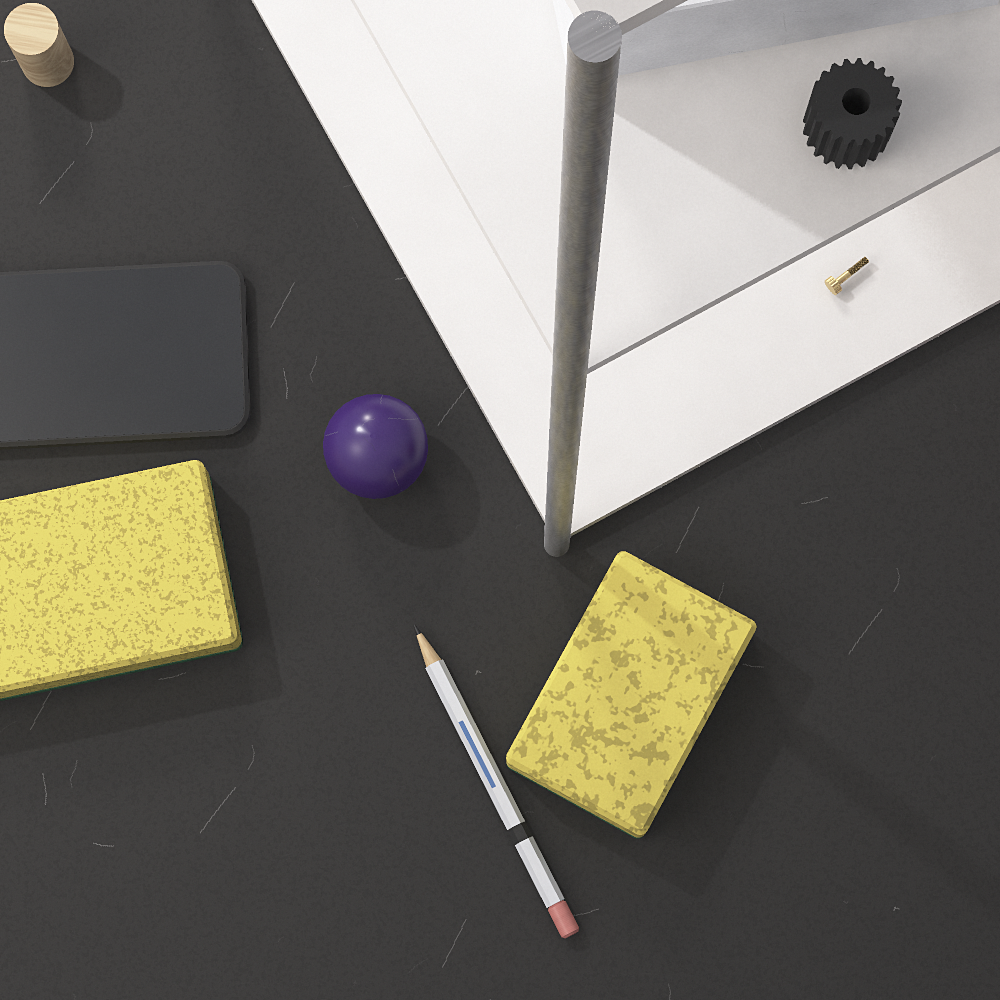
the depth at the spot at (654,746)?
40.7 inches

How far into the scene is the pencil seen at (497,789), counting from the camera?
41.4 inches

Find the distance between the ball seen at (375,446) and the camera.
41.1 inches

